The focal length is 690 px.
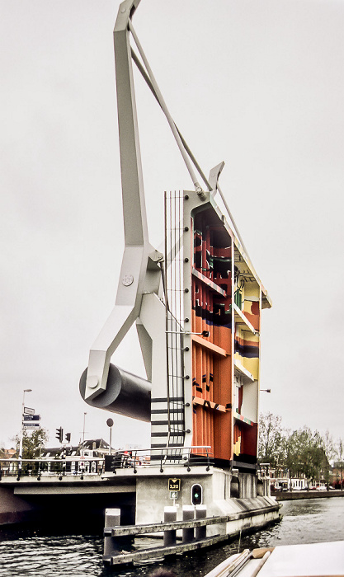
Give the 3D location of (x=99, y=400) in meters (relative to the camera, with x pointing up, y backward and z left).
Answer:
(-4.77, -29.50, 3.10)

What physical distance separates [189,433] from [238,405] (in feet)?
49.1

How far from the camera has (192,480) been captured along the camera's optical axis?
83.1 feet

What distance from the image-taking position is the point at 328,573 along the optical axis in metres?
6.29

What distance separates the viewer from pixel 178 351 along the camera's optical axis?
29.1 meters

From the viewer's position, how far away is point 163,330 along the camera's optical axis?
97.2 feet

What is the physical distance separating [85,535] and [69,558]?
7.86m

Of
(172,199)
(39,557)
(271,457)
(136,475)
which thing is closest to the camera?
(39,557)

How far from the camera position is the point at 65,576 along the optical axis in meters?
17.4

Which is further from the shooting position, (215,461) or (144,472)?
(215,461)

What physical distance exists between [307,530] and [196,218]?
16.3m

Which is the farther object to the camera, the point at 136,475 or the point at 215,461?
the point at 215,461

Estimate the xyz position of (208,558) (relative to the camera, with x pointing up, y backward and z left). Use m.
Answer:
(-7.77, -19.89, -1.04)

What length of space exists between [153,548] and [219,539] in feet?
16.0

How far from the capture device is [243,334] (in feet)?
145

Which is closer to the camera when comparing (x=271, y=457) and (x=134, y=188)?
(x=134, y=188)

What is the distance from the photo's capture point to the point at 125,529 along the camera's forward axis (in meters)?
18.2

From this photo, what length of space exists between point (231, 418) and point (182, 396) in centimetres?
552

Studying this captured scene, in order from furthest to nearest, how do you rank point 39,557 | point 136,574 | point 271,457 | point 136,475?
point 271,457 > point 136,475 > point 39,557 > point 136,574

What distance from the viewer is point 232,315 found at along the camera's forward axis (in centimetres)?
3403

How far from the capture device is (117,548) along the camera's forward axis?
18.9 m

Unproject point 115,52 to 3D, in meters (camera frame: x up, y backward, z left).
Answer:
(10.59, -30.98, 2.51)

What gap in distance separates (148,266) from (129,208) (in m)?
2.77
